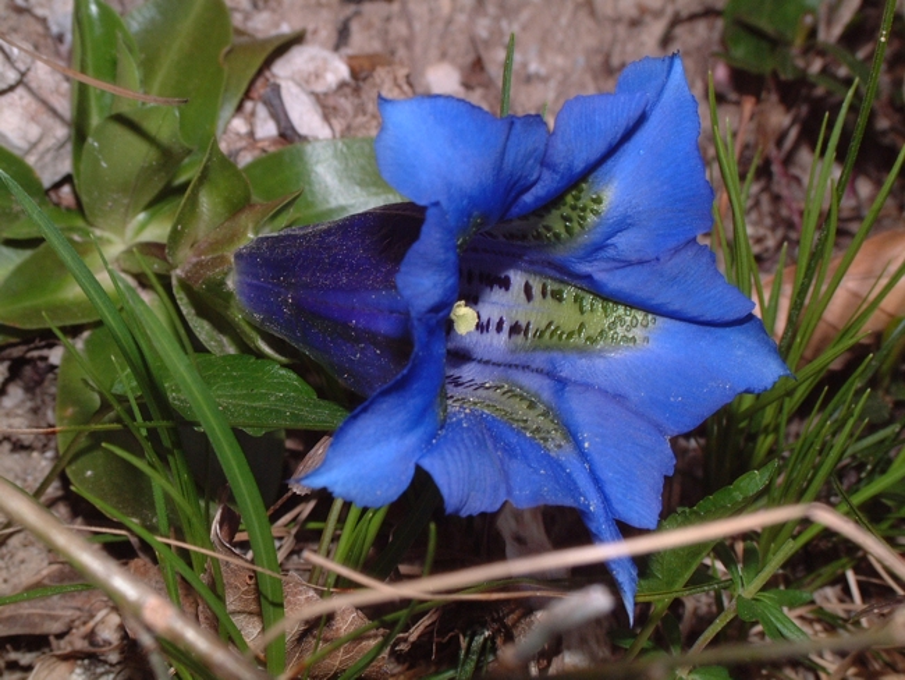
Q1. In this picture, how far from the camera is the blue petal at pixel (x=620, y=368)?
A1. 14.2 cm

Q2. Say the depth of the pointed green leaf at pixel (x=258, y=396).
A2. 14.5 cm

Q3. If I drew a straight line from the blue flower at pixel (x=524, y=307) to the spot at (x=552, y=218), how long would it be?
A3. 1.2 cm

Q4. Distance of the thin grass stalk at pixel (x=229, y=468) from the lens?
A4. 12.7 cm

